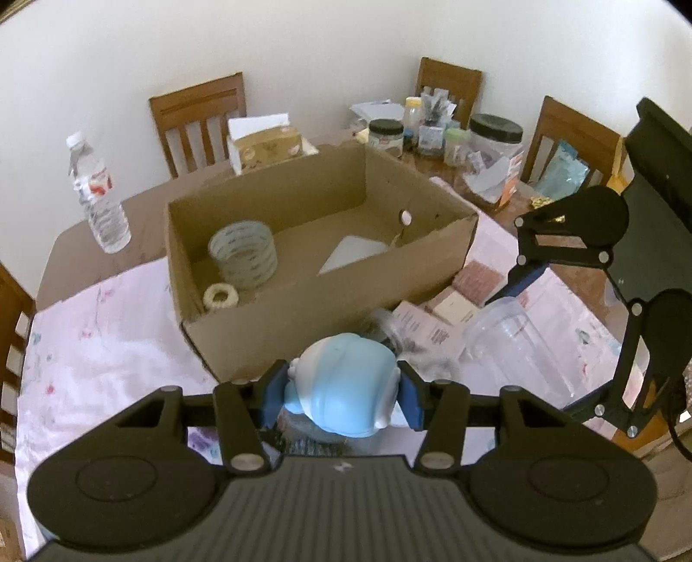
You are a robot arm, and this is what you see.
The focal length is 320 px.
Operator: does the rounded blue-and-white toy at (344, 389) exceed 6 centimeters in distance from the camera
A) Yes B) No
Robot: A)
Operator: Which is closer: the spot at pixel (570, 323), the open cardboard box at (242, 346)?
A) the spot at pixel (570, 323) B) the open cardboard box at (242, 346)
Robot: B)
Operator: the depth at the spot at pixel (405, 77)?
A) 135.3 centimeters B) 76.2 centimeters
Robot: A)
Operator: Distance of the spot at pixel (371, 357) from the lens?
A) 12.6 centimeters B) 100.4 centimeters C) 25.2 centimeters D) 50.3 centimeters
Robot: A)
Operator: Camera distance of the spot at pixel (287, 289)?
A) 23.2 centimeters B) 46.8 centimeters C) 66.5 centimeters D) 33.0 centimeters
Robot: A)
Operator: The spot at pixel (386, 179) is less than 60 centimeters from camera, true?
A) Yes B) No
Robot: A)
